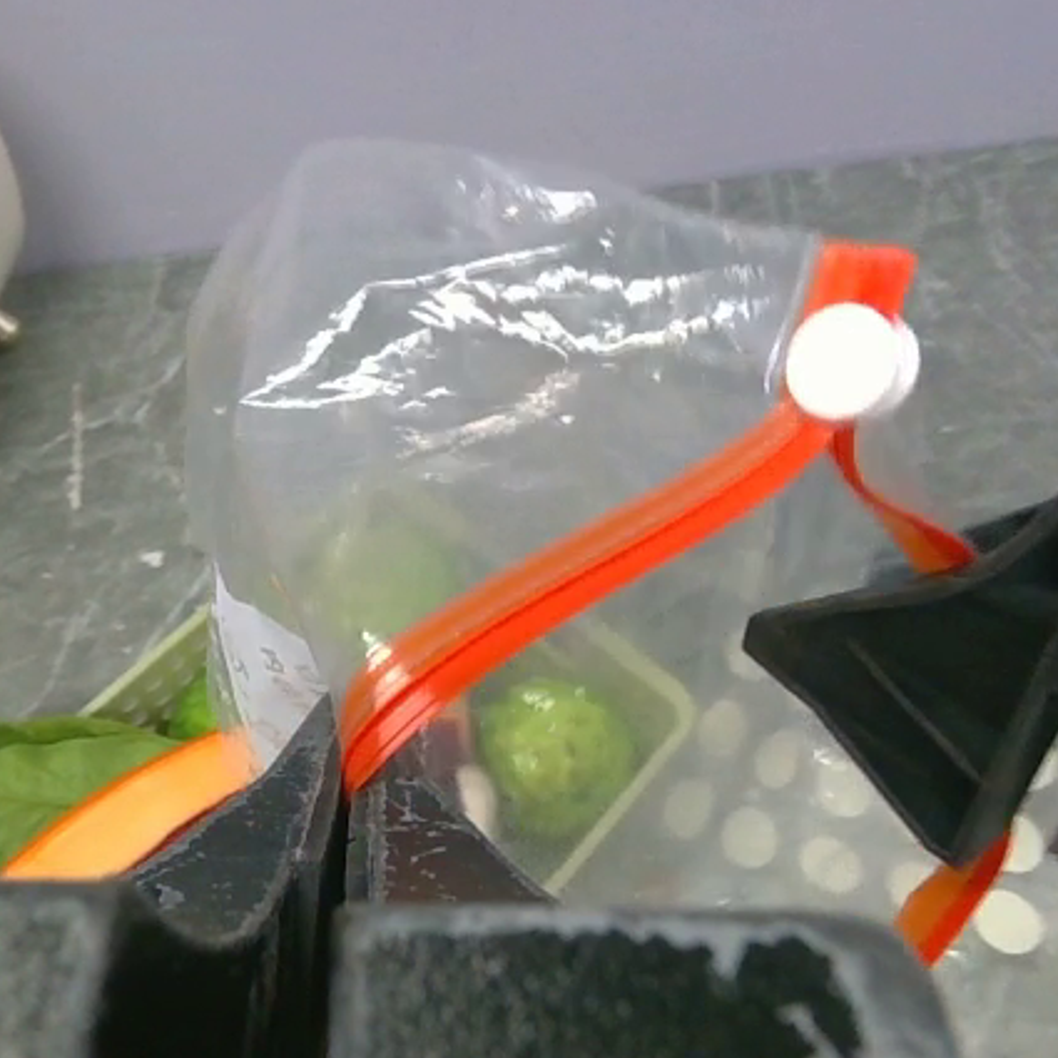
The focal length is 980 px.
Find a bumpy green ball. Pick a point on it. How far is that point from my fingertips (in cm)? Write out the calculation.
Where the fingertips would meet: pixel (411, 722), depth ~ 14.9 cm
Bumpy green ball: pixel (558, 748), depth ~ 44.1 cm
Forward = object depth - fingertip depth = 44.1 - 14.9 = 29.2 cm
Right of the fingertips ~ 6.9 cm
Down from the fingertips ~ 4.9 cm
Distance = sqrt(forward**2 + right**2 + down**2) = sqrt(29.2**2 + 6.9**2 + 4.9**2) = 30.4 cm
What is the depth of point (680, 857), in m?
0.49
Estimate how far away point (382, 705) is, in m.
0.11
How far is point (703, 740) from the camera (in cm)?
51.8
